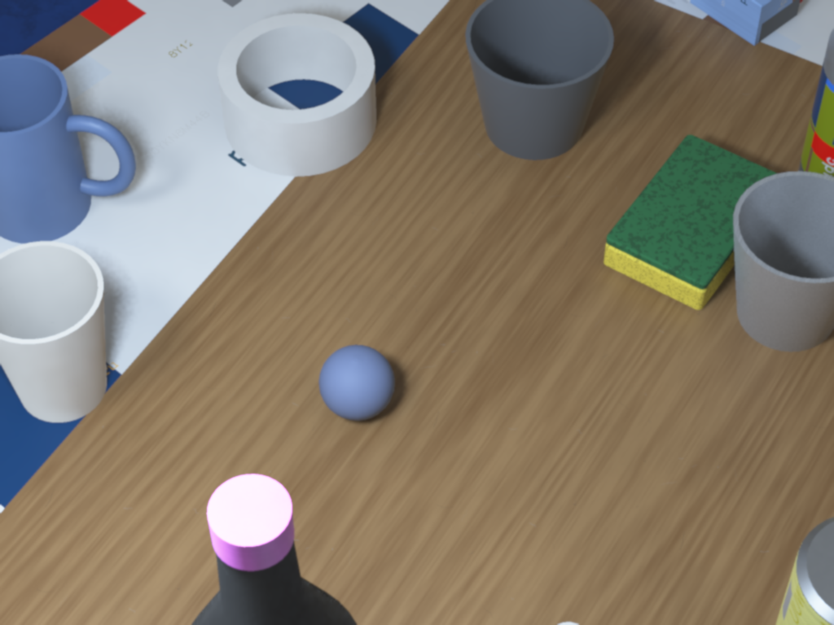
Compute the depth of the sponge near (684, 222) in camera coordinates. 43.0 in
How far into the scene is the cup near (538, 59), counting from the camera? 46.5 in
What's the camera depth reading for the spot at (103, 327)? 39.5 in
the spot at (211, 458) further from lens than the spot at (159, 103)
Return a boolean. false
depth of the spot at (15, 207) 43.1 in
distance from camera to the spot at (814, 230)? 42.1 in
